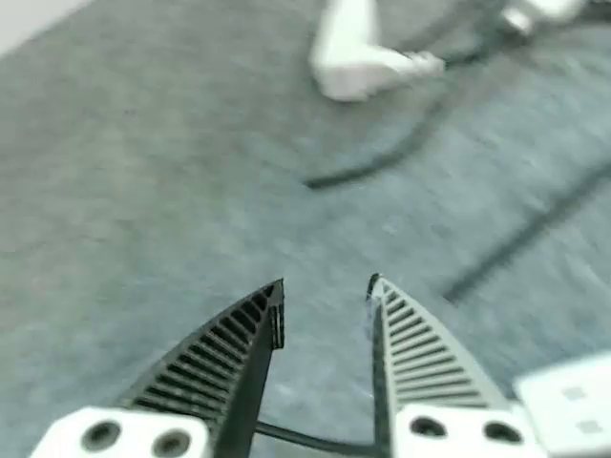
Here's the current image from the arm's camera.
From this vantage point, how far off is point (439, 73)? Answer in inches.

It's 8.9 inches away.

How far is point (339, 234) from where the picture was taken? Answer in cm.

22.0 centimeters.

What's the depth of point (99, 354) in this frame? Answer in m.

0.249 meters, roughly.

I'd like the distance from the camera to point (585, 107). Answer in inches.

That's 7.8 inches.

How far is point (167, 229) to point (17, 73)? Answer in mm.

Close to 219 millimeters.

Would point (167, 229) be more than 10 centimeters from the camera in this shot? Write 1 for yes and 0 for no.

1

